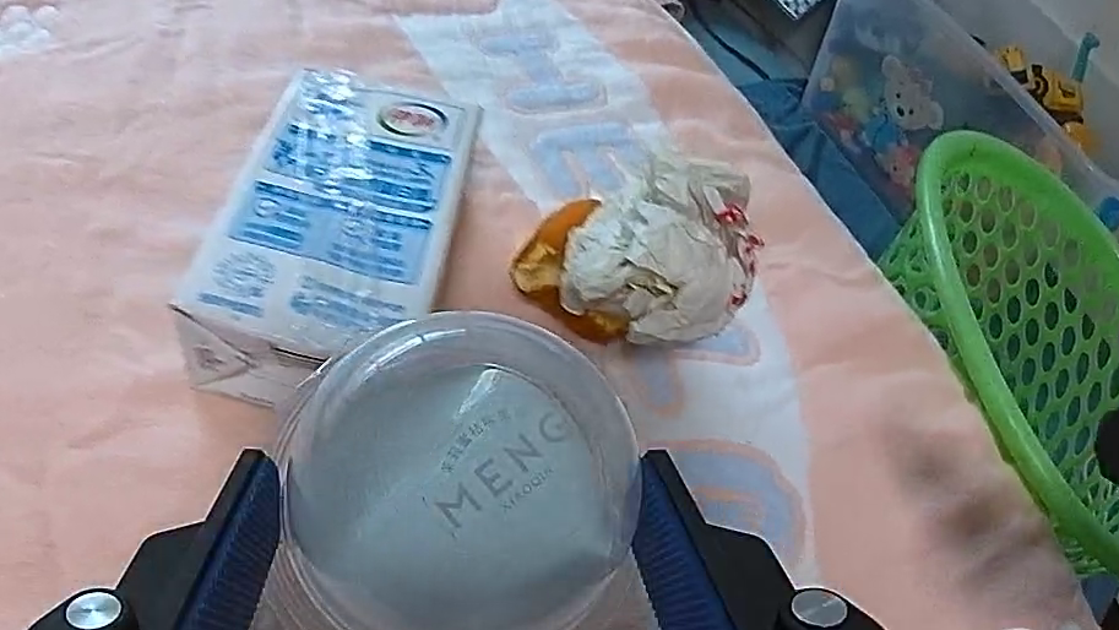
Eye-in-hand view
Q: Suppose a robot must pull the blue-white milk carton at <335, 227>, not push it, so it lines up with the image centre. Which side of the blue-white milk carton at <335, 227> should the gripper hold, right or left? Format: JSON
A: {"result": "right"}
Q: Suppose the robot wants the blue-white milk carton at <335, 227> to leave its view as fast as possible. Should it rotate the camera right or left? Format: JSON
A: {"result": "right"}
